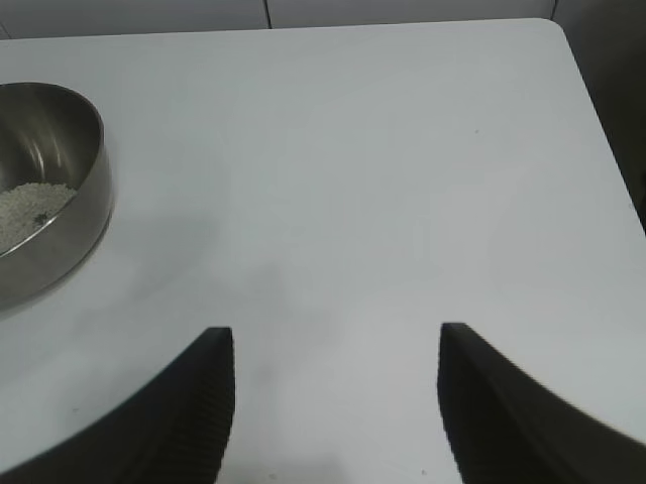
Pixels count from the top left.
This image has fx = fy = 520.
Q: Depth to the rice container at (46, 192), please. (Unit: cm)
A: 44.3 cm
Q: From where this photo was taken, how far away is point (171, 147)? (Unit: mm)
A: 478 mm
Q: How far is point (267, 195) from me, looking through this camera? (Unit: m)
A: 0.435 m
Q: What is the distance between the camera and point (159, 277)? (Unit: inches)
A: 15.0 in
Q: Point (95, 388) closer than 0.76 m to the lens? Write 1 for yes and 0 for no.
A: 1
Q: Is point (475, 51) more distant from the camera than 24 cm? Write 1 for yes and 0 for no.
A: 1
